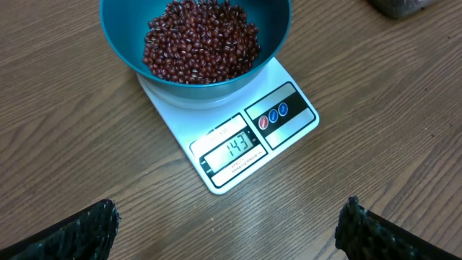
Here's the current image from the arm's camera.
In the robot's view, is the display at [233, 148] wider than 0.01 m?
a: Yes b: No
a: Yes

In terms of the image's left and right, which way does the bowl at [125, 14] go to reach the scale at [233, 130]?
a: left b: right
b: right

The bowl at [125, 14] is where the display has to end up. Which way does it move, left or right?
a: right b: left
b: left

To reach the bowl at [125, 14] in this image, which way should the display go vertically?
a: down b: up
b: up

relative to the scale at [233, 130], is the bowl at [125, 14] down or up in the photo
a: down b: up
b: up

